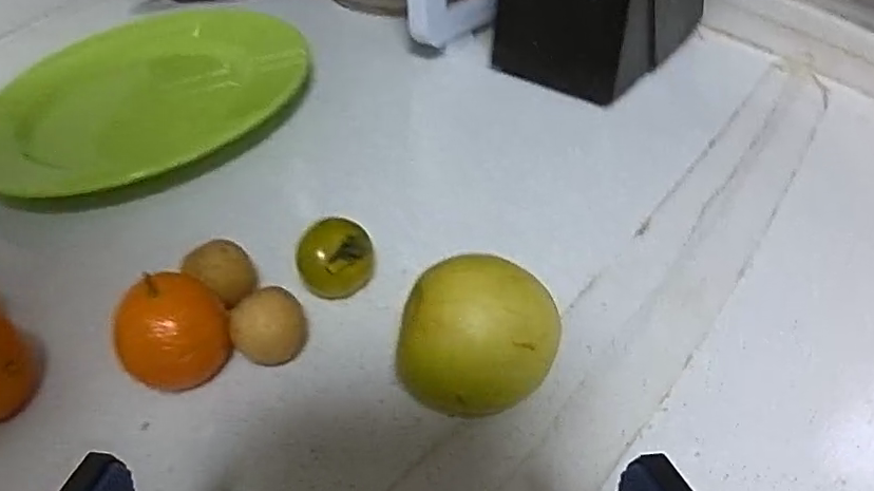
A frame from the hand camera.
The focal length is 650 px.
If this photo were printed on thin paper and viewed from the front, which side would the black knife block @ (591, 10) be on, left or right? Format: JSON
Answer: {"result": "right"}
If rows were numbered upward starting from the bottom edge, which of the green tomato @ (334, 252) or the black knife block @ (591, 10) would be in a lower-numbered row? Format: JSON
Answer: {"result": "the green tomato"}
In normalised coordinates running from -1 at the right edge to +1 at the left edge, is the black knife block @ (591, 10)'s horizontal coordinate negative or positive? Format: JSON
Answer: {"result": "negative"}
